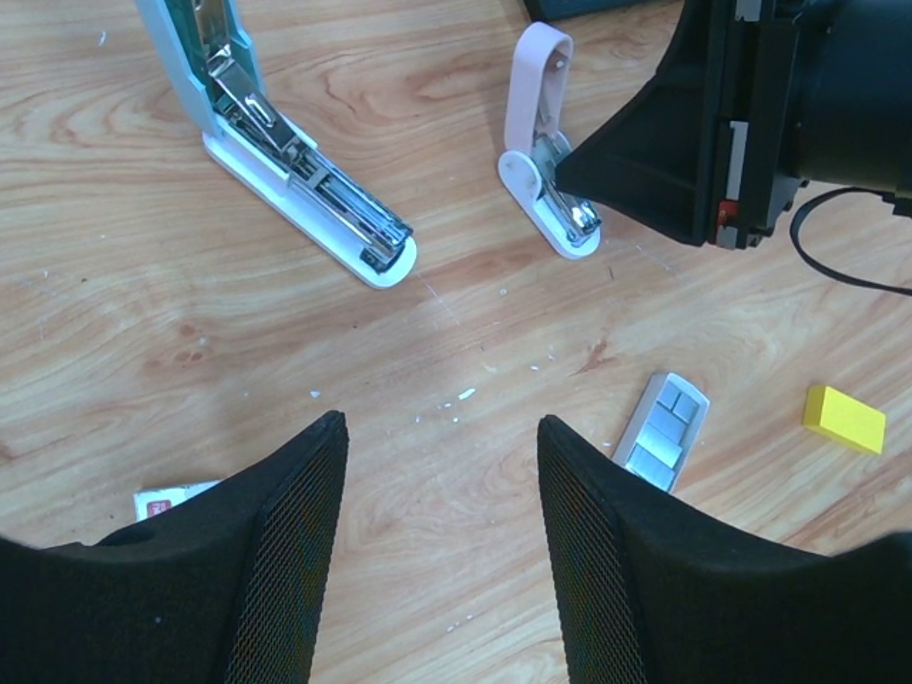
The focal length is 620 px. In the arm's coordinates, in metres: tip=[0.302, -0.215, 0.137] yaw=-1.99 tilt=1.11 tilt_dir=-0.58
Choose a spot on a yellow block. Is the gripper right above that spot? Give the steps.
Yellow block: at (841, 416)
Where the gripper would land: (347, 446)
Gap right in the image ≈ 0.281 m
Gap up in the image ≈ 0.027 m
Image right, in the arm's axes = (cos(yaw), sin(yaw)) = (cos(-1.99), sin(-1.99)) = (-0.407, -0.913)
Image up, in the arm's axes = (-sin(yaw), cos(yaw)) = (0.913, -0.407)
Move = gap right × image right + gap up × image up = 0.281 × (-0.407, -0.913) + 0.027 × (0.913, -0.407) = (-0.090, -0.268) m
Target = tip + move = (0.302, -0.215) + (-0.090, -0.268) = (0.212, -0.483) m
Length of the move = √((-0.090)² + (-0.268)²) = 0.283 m
Lined up (within 0.02 m)? 0.283 ≥ 0.02, so no
